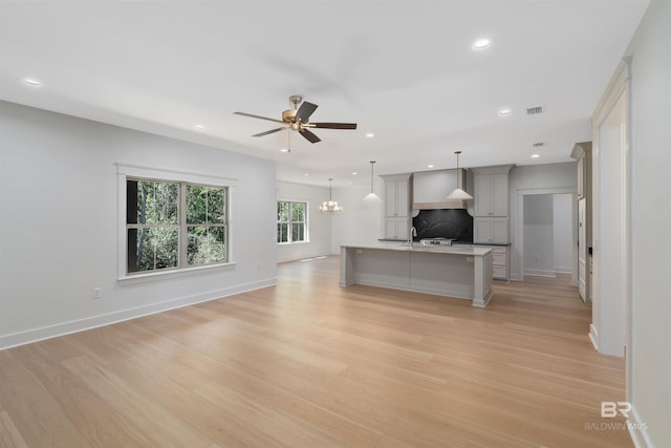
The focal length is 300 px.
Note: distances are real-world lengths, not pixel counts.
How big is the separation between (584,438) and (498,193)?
599 cm

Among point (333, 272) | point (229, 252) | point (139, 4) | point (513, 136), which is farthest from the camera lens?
point (333, 272)

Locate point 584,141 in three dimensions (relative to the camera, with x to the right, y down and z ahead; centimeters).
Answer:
(409, -136, 498)

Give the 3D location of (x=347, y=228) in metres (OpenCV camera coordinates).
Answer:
(0.48, 0.17, 11.97)

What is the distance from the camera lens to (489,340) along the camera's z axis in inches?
139

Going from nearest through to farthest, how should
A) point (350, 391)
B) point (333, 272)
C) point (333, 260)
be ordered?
point (350, 391), point (333, 272), point (333, 260)

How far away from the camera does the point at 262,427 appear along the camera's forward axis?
2.06 meters

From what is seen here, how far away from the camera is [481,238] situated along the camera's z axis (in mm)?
7340

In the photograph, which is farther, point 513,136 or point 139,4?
point 513,136

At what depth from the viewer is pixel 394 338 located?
11.8 feet

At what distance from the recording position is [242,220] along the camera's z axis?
19.5ft

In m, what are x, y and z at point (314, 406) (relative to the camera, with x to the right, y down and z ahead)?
(-0.16, 1.38, 2.29)

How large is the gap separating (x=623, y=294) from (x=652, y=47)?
2.53 meters

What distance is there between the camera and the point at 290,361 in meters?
3.01

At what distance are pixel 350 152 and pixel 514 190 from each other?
4.22 metres

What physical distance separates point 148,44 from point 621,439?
4.25 metres

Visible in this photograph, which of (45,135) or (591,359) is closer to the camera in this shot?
(591,359)

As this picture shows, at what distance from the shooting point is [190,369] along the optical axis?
9.36 ft

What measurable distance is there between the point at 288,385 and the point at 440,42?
9.75 ft

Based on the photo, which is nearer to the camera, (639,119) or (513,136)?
(639,119)

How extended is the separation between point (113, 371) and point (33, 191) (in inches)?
94.1

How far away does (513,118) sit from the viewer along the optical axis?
386cm

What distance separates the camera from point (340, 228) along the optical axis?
39.9ft
